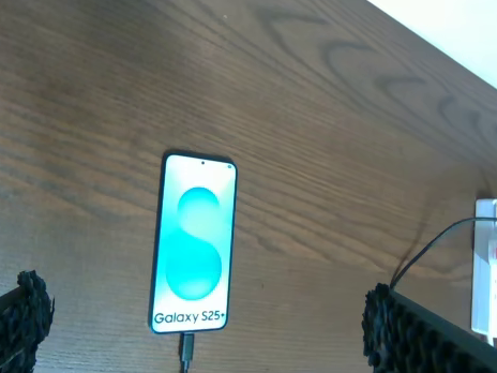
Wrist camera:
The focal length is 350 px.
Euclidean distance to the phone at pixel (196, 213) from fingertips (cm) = 22.3
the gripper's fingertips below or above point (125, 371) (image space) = above
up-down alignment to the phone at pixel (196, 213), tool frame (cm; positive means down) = 9.2
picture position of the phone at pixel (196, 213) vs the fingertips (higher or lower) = higher
